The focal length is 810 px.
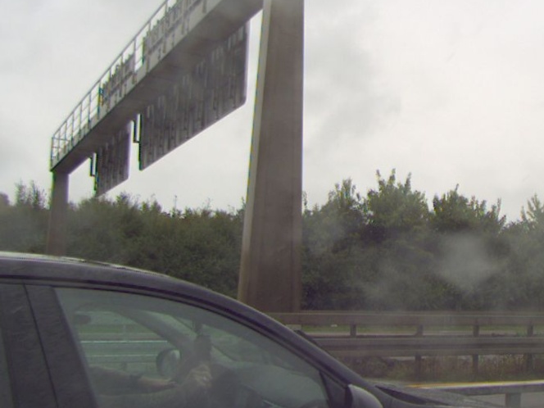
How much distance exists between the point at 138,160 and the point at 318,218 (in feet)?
59.5

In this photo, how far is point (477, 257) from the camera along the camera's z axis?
45.0 meters

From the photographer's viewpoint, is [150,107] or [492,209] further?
[492,209]

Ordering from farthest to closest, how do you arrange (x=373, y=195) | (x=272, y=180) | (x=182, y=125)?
1. (x=373, y=195)
2. (x=182, y=125)
3. (x=272, y=180)

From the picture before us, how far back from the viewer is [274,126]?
14.6 meters

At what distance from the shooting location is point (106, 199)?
1615 inches

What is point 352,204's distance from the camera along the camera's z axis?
4542 centimetres

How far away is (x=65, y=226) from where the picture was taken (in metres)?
37.4

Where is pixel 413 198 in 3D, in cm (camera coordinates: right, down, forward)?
(783, -30, 4423)

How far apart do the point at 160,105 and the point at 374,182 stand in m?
23.7

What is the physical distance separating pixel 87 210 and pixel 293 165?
2483 cm

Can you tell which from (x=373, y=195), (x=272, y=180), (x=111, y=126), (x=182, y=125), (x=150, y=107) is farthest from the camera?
(x=373, y=195)

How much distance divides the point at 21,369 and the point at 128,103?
24049mm

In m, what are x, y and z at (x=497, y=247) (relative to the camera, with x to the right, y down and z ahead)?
(13.72, 2.51, 47.79)

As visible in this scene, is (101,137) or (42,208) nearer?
(101,137)

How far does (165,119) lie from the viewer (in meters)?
23.7

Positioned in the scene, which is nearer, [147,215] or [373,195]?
[147,215]

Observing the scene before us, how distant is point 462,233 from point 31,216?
23.4 m

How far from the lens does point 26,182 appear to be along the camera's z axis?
3873 cm

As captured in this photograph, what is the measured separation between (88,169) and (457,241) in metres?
21.9

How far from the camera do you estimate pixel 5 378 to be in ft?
9.08

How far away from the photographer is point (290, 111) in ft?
48.7

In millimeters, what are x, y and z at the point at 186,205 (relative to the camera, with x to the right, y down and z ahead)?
(-4716, 98, 46578)
